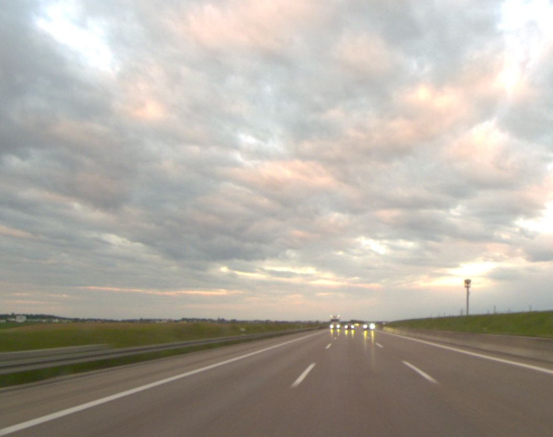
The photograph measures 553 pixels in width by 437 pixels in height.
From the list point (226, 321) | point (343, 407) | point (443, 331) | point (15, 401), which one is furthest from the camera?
point (226, 321)

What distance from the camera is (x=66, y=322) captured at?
2309 centimetres

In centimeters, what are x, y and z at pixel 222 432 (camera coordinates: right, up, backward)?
(-85, -332, -716)

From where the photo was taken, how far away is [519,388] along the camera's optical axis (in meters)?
10.0

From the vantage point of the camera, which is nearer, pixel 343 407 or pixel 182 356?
pixel 343 407

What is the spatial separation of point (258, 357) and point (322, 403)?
14.2 metres

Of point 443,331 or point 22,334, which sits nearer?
point 22,334

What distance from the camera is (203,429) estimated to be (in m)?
7.43

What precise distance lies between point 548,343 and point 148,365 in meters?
16.0

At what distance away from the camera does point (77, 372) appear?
16.5 metres

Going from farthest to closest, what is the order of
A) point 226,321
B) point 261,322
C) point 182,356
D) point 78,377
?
point 261,322 → point 226,321 → point 182,356 → point 78,377

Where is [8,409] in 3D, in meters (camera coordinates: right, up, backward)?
(-5.59, -4.05, -10.33)

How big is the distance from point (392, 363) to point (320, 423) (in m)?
10.3

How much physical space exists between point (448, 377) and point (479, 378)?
0.84m

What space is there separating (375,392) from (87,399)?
22.3 ft

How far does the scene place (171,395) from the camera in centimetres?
1138

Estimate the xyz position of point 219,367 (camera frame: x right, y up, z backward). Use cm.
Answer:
(-220, -583, -1853)

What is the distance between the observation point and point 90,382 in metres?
15.0

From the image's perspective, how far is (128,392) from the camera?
12.2 meters

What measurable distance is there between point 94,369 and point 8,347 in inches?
105

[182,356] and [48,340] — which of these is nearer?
[48,340]

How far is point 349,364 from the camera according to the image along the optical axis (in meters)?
17.8

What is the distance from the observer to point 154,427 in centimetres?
777
